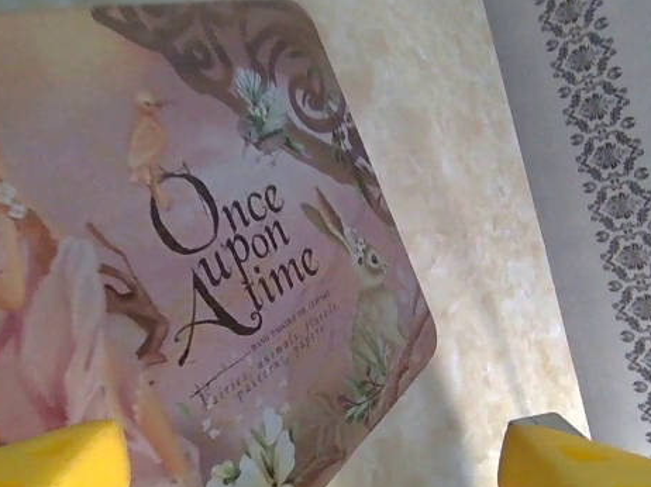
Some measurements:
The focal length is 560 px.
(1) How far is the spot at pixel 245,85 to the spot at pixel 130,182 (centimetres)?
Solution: 6.7 cm
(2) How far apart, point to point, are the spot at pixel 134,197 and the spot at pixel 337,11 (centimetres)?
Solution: 31.4 cm
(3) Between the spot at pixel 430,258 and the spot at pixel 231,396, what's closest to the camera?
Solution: the spot at pixel 231,396
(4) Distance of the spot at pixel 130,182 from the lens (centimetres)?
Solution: 16.5 cm
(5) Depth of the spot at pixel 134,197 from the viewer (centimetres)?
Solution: 16.5 cm
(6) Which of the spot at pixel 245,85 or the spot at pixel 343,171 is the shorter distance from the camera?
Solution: the spot at pixel 245,85
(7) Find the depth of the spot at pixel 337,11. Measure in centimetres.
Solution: 42.5 cm
